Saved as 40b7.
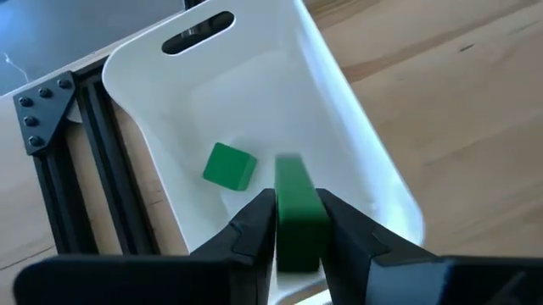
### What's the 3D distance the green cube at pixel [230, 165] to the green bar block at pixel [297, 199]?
5.3 inches

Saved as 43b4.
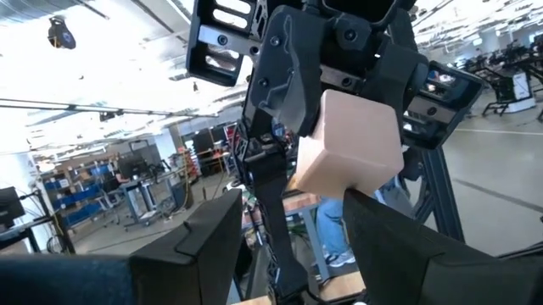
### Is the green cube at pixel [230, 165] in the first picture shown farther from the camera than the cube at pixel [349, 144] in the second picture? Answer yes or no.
yes

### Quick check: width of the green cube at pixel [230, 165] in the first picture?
1.5 inches

